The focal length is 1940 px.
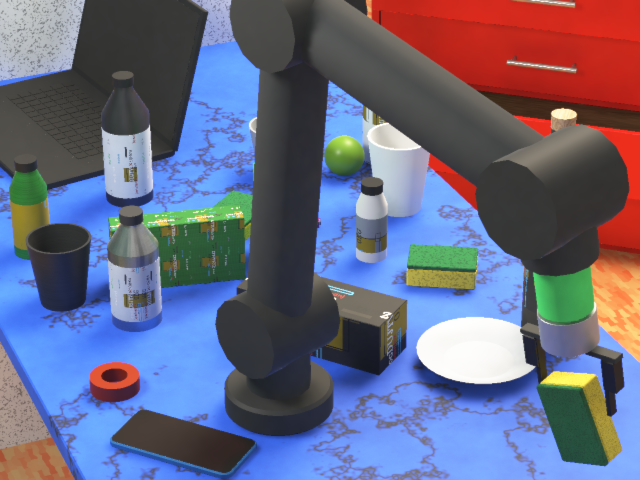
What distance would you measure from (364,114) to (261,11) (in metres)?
0.855

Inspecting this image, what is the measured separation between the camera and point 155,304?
2.461m

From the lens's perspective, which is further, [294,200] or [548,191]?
[294,200]

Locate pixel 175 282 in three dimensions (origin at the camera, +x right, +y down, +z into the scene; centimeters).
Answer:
(-19.1, 5.6, 256.2)

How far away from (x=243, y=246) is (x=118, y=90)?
31.6 centimetres

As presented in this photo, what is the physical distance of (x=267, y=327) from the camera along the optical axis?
2.186 metres

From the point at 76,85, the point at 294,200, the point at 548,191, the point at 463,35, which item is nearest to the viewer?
the point at 548,191

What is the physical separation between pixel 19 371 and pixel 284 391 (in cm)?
37.0

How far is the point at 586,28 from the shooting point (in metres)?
3.817

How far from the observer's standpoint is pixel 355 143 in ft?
9.254

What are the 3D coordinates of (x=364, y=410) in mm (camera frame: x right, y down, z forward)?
(53, 203, 2305)

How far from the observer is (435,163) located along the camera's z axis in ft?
13.213

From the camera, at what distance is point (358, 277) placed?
8.478 feet

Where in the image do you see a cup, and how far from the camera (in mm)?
(398, 169), 2687 mm

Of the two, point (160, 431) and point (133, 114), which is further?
point (133, 114)

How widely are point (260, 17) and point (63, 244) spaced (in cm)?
64.4

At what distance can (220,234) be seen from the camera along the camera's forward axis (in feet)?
8.337

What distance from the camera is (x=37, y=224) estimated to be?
260.7 cm
